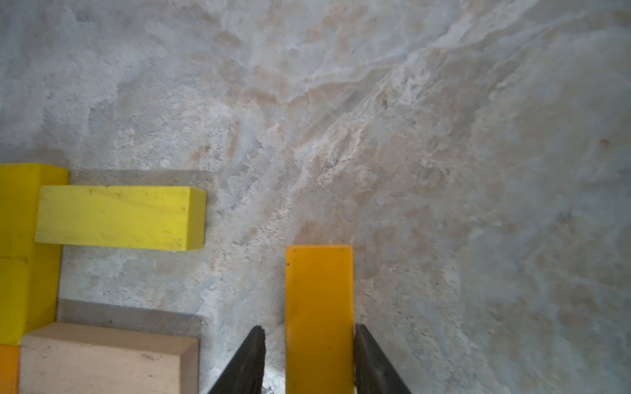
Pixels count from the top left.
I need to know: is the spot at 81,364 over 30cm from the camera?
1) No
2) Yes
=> 1)
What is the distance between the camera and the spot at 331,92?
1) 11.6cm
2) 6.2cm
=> 1)
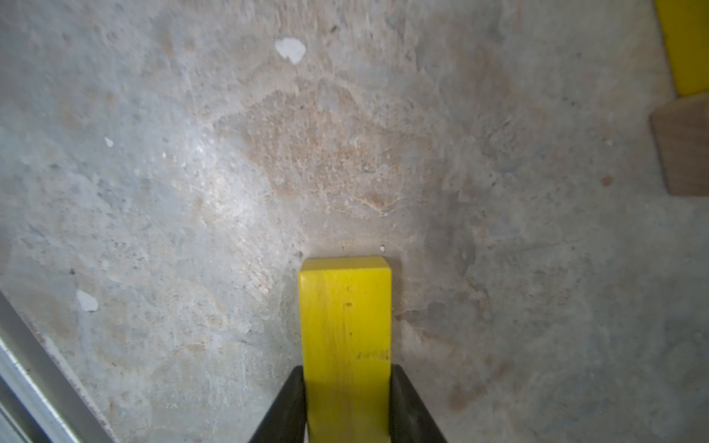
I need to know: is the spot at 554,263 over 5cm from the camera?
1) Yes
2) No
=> 1)
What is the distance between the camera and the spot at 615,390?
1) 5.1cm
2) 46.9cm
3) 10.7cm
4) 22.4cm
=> 3)
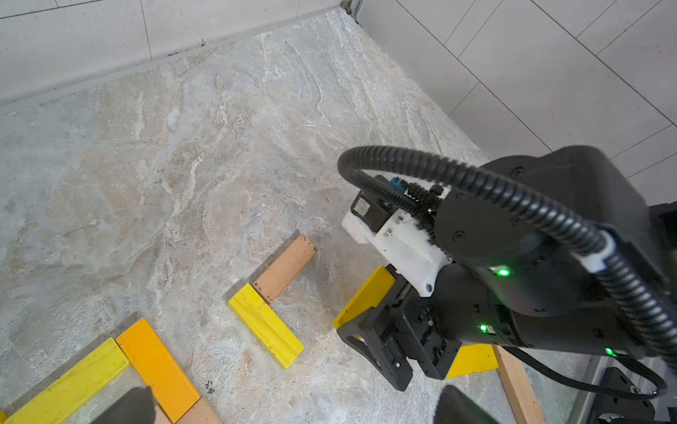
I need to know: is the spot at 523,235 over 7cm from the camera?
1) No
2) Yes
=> 2)
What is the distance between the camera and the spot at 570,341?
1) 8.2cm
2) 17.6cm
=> 2)
